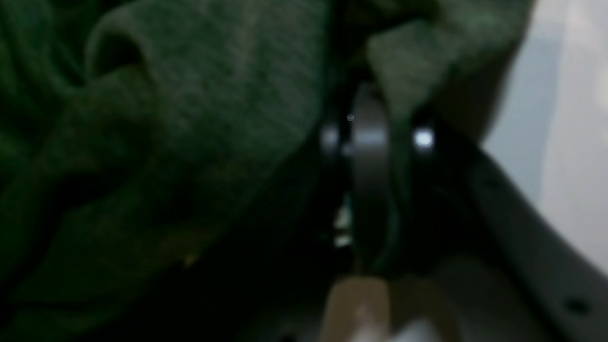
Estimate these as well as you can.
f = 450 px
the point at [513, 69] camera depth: 10 centimetres
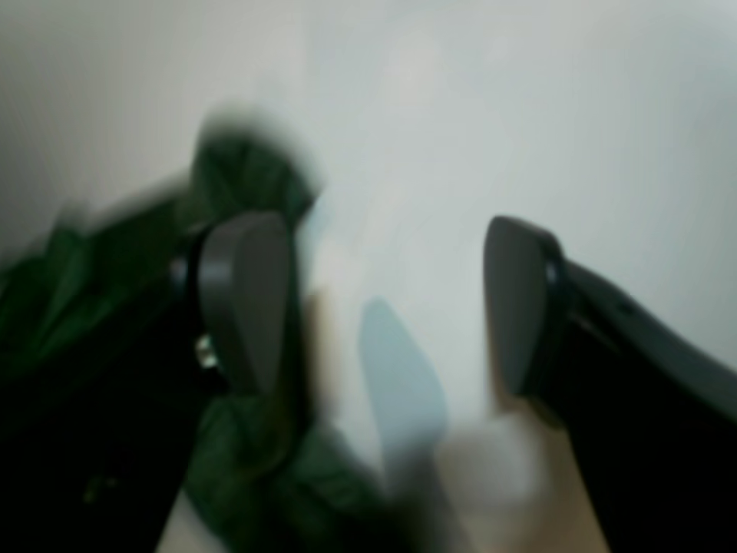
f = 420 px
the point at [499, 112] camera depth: 12 centimetres
